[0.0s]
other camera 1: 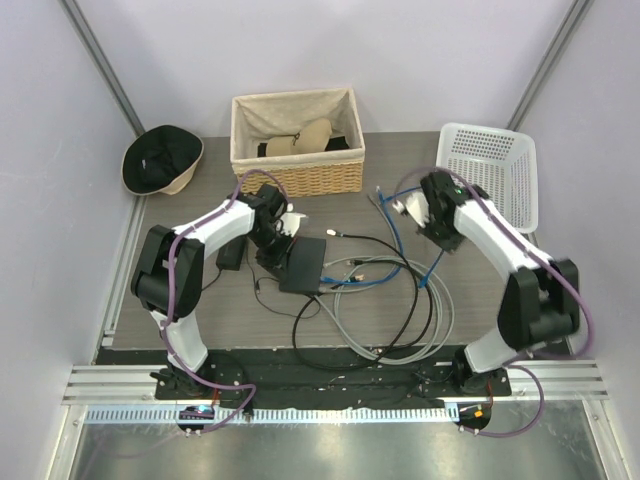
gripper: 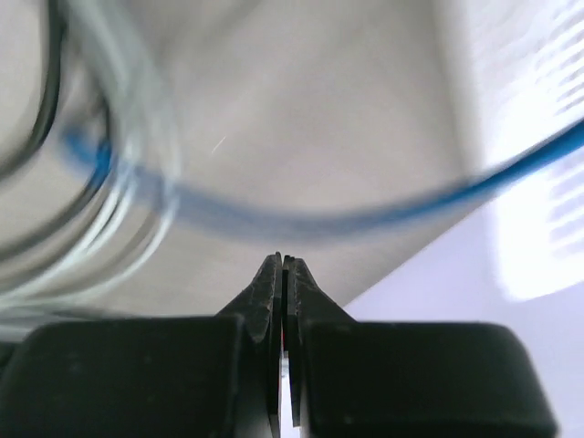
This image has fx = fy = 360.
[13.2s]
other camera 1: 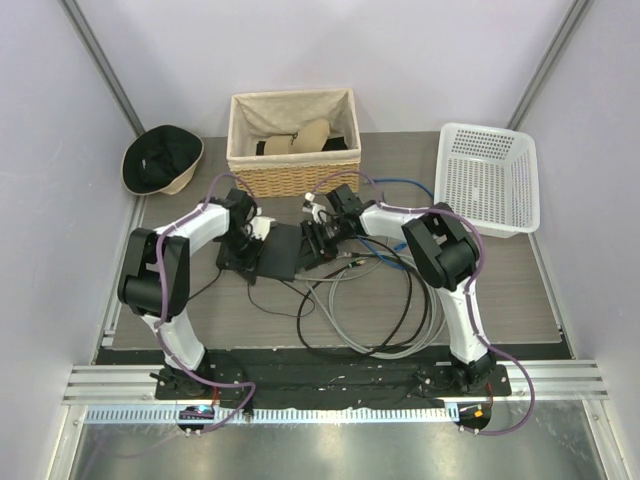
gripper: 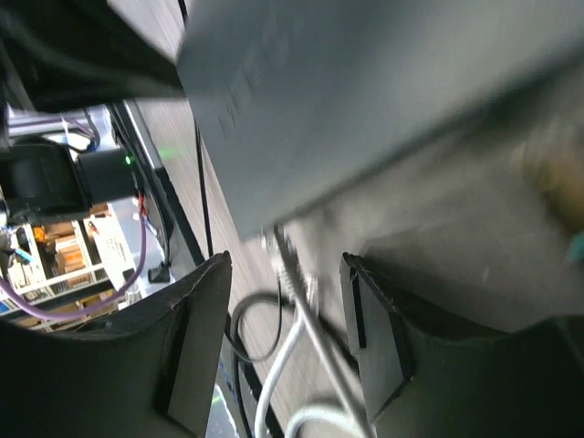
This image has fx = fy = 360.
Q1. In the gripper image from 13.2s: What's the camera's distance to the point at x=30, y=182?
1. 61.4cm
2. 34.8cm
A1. 2.

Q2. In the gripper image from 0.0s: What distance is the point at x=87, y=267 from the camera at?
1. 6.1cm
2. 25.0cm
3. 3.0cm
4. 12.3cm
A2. 2.

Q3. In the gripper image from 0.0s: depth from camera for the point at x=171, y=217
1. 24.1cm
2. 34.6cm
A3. 1.

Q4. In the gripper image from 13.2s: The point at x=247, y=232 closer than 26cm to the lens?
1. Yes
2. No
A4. 1.

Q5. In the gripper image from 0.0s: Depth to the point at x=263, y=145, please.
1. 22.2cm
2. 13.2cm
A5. 1.

